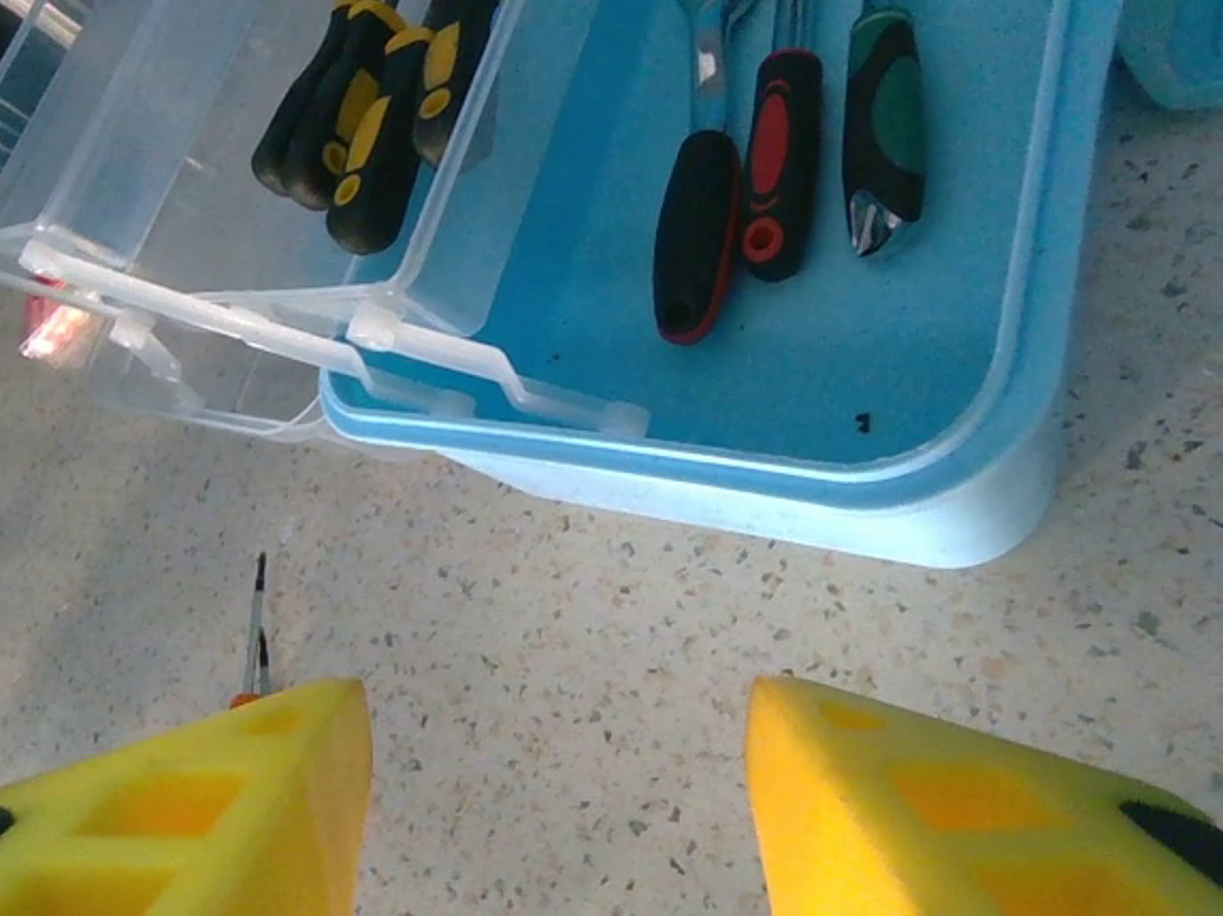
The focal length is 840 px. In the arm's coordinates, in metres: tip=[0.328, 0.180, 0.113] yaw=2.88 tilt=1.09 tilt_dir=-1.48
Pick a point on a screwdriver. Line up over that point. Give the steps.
Screwdriver: pixel (301, 150)
Where the gripper would land: (839, 797)
Gap right in the image ≈ -0.076 m
Gap up in the image ≈ 0.142 m
Image right, in the arm's axes = (cos(yaw), sin(yaw)) = (cos(2.88), sin(2.88)) = (-0.966, 0.259)
Image up, in the arm's axes = (-sin(yaw), cos(yaw)) = (-0.259, -0.966)
Move = gap right · image right + gap up · image up = -0.076 · (-0.966, 0.259) + 0.142 · (-0.259, -0.966) = (0.037, -0.157) m
Target = tip + move = (0.328, 0.180) + (0.037, -0.157) = (0.365, 0.023) m
Length of the move = √(0.037² + (-0.157)²) = 0.161 m
Lined up before moving (within 0.02 m)? 0.161 ≥ 0.02, so no
